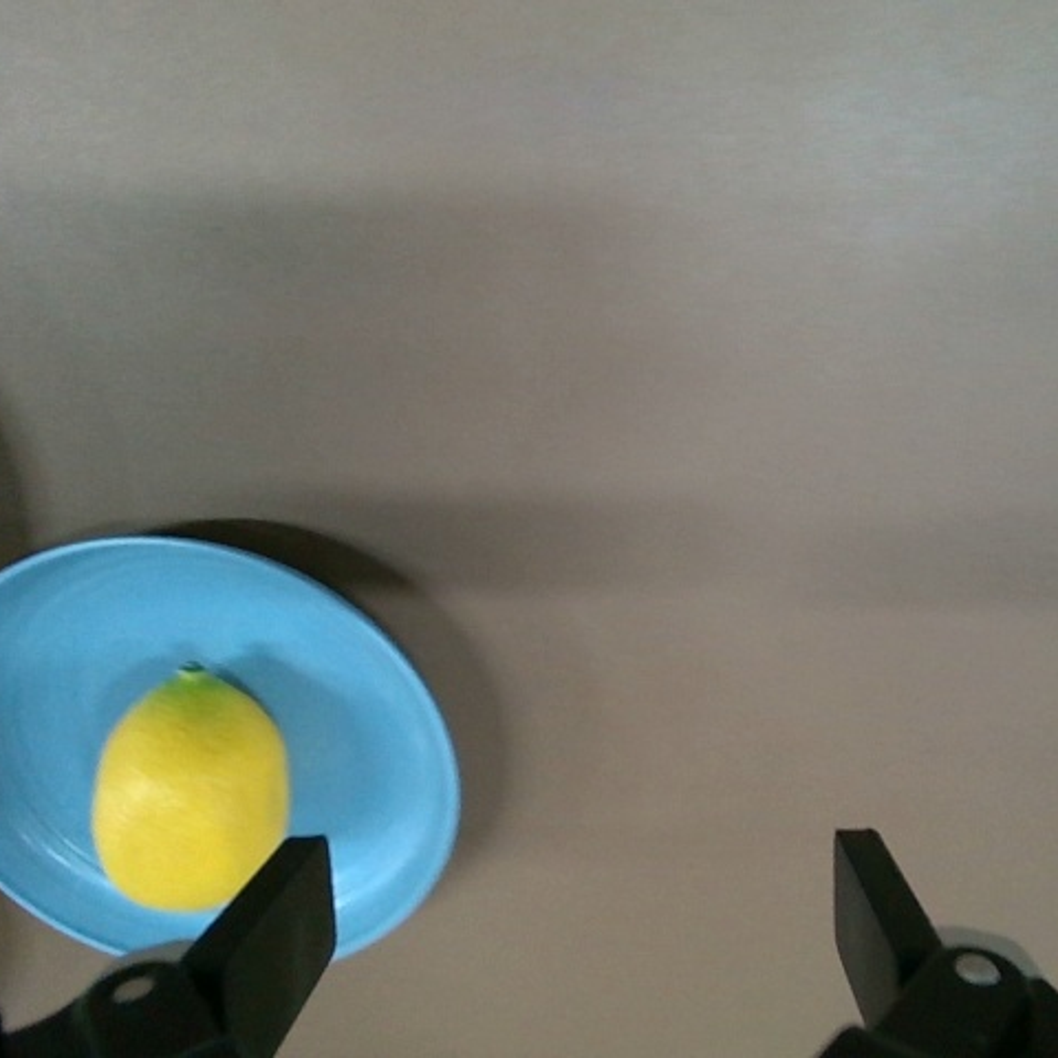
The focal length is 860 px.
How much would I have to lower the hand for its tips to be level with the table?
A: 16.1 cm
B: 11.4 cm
A
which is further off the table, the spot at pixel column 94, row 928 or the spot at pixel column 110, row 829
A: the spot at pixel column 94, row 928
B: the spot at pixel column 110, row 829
B
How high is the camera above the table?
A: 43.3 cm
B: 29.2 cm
B
